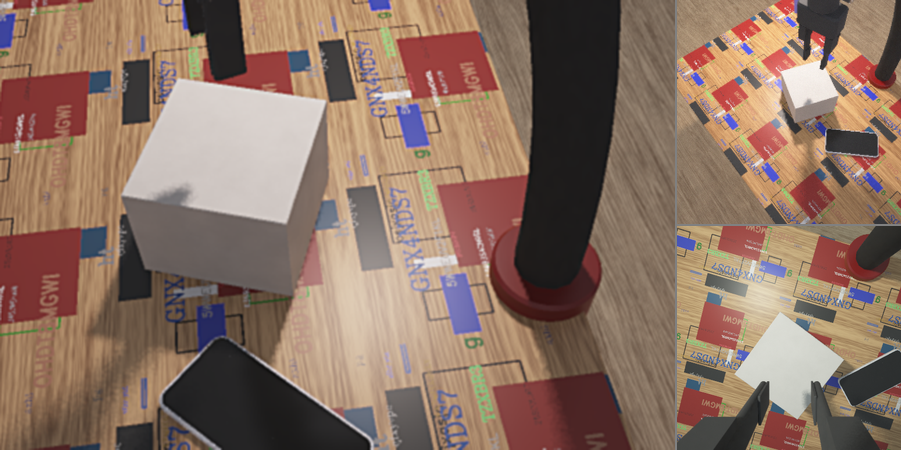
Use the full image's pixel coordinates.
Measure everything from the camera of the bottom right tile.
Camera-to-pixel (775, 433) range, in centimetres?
38.1cm
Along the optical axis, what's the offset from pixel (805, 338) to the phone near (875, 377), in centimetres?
8.7cm
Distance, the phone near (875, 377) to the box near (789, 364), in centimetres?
21.4cm
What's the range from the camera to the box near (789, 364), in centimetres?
26.5cm
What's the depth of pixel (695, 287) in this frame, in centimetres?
36.7cm
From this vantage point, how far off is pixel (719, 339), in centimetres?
37.2cm
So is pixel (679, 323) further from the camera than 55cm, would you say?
nope
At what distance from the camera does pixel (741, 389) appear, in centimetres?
37.8cm
